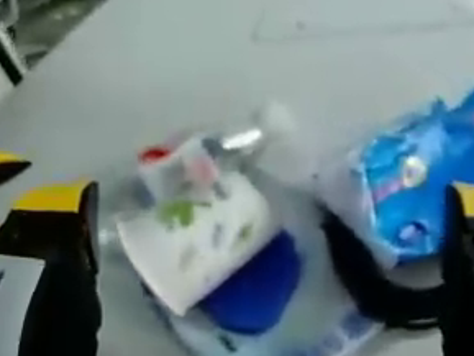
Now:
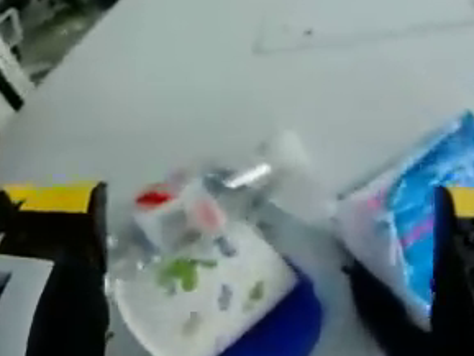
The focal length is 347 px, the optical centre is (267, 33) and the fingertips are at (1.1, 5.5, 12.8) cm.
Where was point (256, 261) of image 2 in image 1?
[246, 205]
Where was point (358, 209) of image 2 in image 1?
[337, 171]
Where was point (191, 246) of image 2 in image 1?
[188, 193]
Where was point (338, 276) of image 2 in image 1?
[316, 232]
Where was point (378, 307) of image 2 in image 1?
[350, 262]
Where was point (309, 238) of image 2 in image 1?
[292, 198]
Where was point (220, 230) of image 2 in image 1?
[215, 179]
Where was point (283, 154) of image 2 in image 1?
[273, 123]
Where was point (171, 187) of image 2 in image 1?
[171, 144]
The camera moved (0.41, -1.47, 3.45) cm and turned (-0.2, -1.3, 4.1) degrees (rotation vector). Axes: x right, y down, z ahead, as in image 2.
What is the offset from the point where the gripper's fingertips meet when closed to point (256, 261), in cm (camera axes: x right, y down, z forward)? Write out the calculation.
In image 1: (246, 205)
Lens distortion: too large to triangulate
Estimated depth ≈ 13.6 cm
Right of the camera ≈ -0.5 cm
Down from the camera ≈ 10.6 cm
From the fingertips = (right, down, depth) - fingertips = (-0.5, 10.6, 13.6) - (1.1, 5.5, 12.8) = (-1.6, 5.1, 0.8) cm
Would the fingertips close on that exact spot? no
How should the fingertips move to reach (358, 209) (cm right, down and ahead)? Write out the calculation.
In image 1: (337, 171)
Lens distortion: too large to triangulate
Estimated depth ≈ 15.7 cm
Right of the camera ≈ 4.7 cm
Down from the camera ≈ 9.0 cm
From the fingertips = (right, down, depth) - fingertips = (4.7, 9.0, 15.7) - (1.1, 5.5, 12.8) = (3.6, 3.5, 2.9) cm
Would the fingertips close on that exact spot? no
